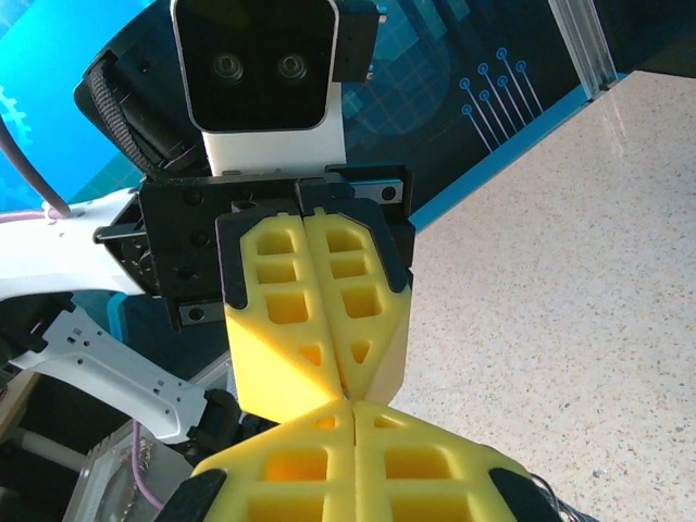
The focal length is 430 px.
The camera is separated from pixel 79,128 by 24.9 inches.
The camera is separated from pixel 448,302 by 23.0 inches.
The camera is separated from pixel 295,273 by 4.6 inches.
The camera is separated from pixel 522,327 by 19.1 inches.
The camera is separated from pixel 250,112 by 5.3 inches.
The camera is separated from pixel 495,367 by 18.7 inches.
